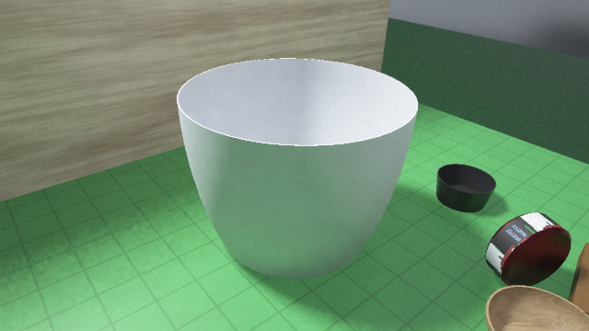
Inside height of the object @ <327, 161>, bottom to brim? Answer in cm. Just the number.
18.1

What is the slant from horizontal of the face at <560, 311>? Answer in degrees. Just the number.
65

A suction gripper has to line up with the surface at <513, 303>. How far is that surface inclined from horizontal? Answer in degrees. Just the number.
56

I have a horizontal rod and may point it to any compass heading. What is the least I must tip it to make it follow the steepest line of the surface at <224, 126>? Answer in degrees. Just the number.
82

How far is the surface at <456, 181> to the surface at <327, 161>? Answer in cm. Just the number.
36.4

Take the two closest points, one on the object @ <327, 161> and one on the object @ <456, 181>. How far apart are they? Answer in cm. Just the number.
10.7

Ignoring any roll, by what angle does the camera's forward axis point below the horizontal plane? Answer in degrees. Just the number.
31

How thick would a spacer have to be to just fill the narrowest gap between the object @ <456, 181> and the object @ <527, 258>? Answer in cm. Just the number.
9.7

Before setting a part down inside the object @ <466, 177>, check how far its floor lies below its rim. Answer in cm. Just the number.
3.4

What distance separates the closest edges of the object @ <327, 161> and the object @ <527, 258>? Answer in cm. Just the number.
11.6

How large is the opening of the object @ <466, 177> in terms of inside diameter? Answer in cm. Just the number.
7.8

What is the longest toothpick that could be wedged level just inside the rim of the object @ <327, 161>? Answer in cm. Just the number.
25.7

